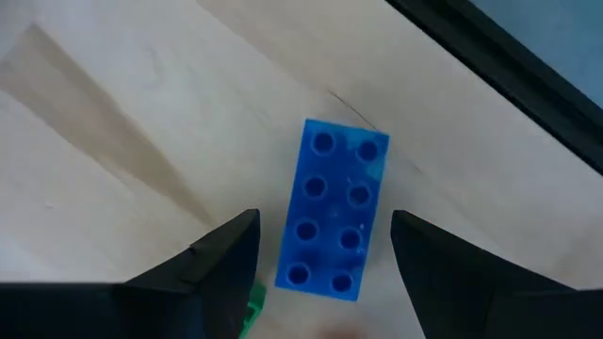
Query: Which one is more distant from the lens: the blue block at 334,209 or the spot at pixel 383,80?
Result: the spot at pixel 383,80
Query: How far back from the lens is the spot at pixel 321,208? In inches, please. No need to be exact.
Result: 4 inches
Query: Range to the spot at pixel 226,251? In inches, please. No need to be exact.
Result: 3 inches
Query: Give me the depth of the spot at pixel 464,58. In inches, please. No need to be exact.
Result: 6 inches
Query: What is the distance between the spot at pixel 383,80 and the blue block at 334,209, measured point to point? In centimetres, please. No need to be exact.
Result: 7 centimetres
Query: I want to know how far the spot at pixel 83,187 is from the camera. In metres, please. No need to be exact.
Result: 0.14 metres
